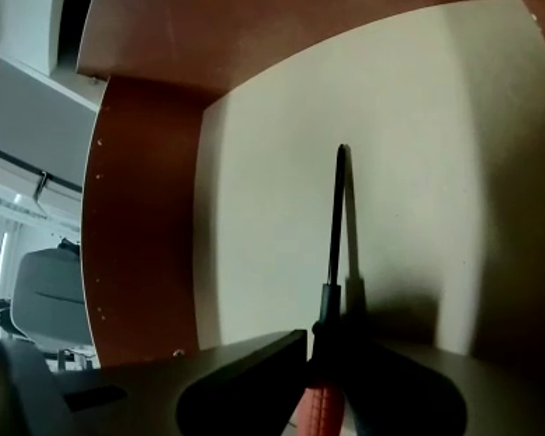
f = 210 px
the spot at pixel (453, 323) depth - 2.3 inches
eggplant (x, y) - no eggplant in this image
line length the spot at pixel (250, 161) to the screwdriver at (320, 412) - 6.3 inches
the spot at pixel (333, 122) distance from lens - 4.1 inches
